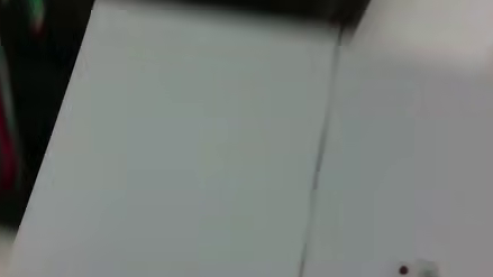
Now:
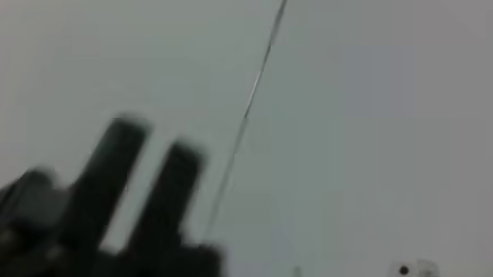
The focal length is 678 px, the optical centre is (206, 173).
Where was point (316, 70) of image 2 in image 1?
[369, 236]
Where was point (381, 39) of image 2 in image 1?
[421, 200]
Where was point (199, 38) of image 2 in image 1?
[263, 225]
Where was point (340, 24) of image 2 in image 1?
[383, 192]
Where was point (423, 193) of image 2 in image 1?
out of view
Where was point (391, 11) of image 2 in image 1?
[425, 174]
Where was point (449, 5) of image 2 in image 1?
[476, 159]
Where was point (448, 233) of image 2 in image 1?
out of view
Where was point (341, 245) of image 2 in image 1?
out of view
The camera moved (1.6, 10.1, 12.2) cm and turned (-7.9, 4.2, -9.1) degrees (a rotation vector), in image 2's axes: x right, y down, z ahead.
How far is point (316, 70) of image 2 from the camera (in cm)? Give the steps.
In image 1: (369, 236)
Lens distortion: small
Corrected for the turn = (369, 236) rotated by (7.9, -4.2, 9.1) degrees = (312, 163)
Shift in y = 163 - 70 = 93 px
Pixels from centre = 163 - 173 = -10 px
Depth = (focal length × move down - pixels from centre × move ahead) / shift = (678 × 10.1 - (-10) × 12.2) / 93 = (6847.8 - (-122)) / 93 = 6969.8 / 93 = 74.9 cm
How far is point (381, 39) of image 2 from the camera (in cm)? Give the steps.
In image 1: (421, 200)
Lens distortion: small
Corrected for the turn = (421, 200) rotated by (7.9, -4.2, 9.1) degrees = (368, 136)
Shift in y = 136 - 39 = 97 px
Pixels from centre = 136 - 173 = -37 px
Depth = (focal length × move down - pixels from centre × move ahead) / shift = (678 × 10.1 - (-37) × 12.2) / 97 = (6847.8 - (-451.4)) / 97 = 7299.2 / 97 = 75.2 cm
